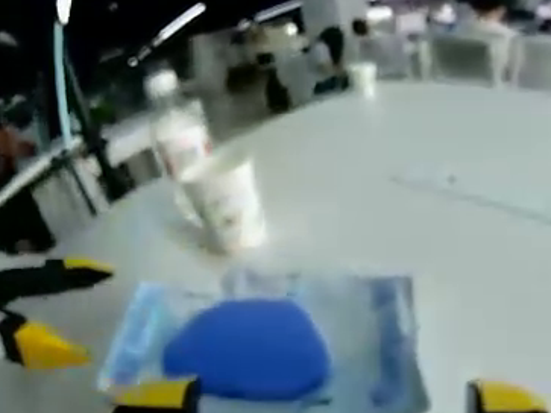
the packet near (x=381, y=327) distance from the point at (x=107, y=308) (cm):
26.3
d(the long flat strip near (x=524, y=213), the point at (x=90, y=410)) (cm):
39.4
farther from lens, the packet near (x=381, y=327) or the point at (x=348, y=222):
point at (x=348, y=222)
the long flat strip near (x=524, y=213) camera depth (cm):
22.5
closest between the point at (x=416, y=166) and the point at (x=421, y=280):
point at (x=421, y=280)
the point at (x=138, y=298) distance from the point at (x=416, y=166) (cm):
32.3
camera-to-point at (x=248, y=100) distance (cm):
507.9
